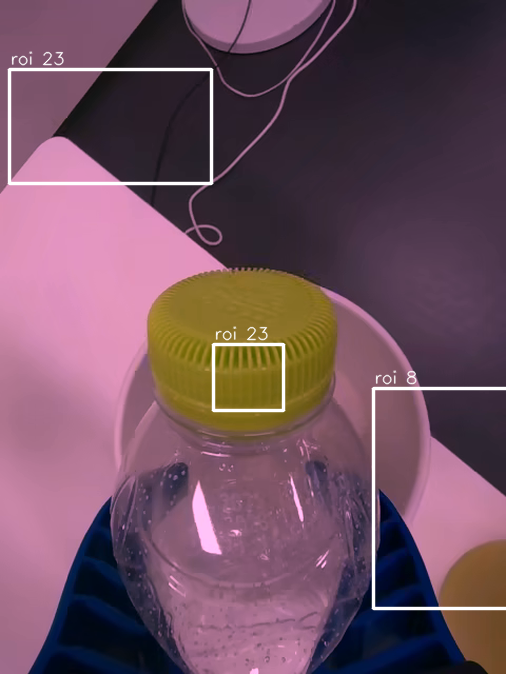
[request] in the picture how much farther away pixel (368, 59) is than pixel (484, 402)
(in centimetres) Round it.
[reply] 30 cm.
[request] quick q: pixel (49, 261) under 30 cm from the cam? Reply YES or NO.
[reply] NO.
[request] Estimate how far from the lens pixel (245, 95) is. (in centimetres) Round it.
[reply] 148 cm.
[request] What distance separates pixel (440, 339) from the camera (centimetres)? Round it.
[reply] 116 cm.
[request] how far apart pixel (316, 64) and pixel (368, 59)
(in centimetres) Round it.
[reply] 18 cm.
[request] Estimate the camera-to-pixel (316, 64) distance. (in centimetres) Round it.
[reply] 144 cm.
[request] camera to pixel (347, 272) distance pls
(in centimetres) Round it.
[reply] 126 cm.
